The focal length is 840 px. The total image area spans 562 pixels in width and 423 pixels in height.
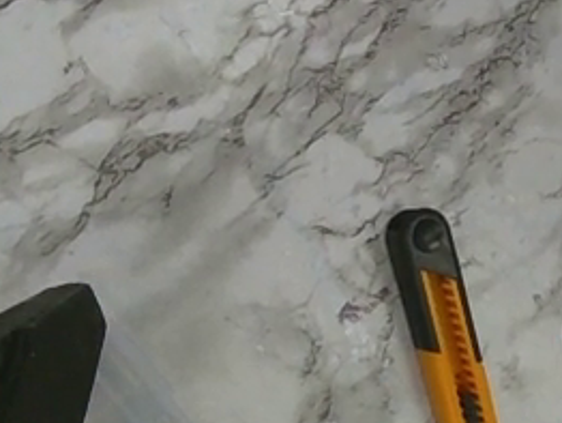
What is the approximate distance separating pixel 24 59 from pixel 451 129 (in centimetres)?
17.5

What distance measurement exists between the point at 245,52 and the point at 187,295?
0.319ft

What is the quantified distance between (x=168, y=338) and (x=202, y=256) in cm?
3.3

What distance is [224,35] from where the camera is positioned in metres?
0.33

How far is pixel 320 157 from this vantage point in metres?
0.34

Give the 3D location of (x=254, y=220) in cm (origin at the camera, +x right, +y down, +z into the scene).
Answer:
(-1.0, 0.3, 33.2)

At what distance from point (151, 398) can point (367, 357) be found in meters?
0.09

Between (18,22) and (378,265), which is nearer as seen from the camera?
(18,22)

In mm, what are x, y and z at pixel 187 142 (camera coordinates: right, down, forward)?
(-35, -26, 326)

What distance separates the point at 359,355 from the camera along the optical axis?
13.47 inches

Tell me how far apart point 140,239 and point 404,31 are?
0.466 ft

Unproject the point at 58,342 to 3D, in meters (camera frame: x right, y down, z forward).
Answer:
(-0.035, 0.021, 0.140)

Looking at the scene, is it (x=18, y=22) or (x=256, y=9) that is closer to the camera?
(x=18, y=22)

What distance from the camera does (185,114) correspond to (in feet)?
1.07

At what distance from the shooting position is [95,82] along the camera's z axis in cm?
31.6

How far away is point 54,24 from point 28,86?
2.5 cm

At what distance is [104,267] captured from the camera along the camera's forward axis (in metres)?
0.31

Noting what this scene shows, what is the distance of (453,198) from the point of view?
0.36 metres

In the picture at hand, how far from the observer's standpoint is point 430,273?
33.8 centimetres

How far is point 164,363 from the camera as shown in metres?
0.32
